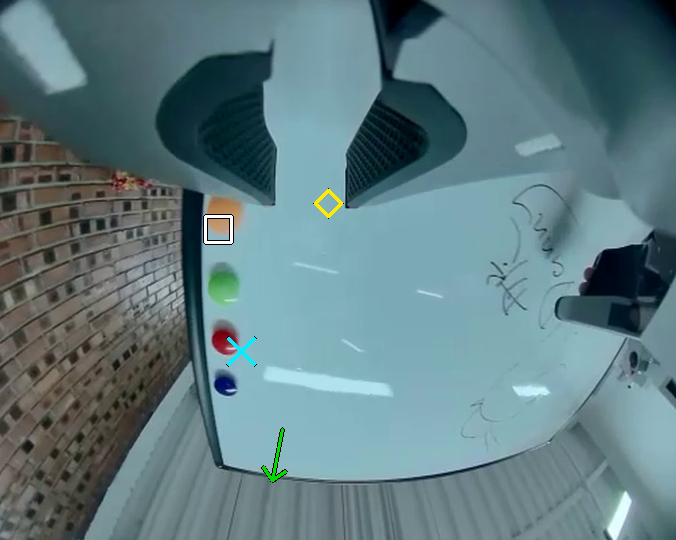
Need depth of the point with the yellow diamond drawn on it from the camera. 15.2 cm.
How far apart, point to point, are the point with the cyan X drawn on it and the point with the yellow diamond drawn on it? 15.9 cm.
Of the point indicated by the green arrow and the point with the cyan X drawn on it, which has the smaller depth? The point with the cyan X drawn on it.
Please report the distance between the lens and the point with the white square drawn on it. 14.2 cm.
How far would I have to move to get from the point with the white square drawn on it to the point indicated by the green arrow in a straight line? 170.0 cm.
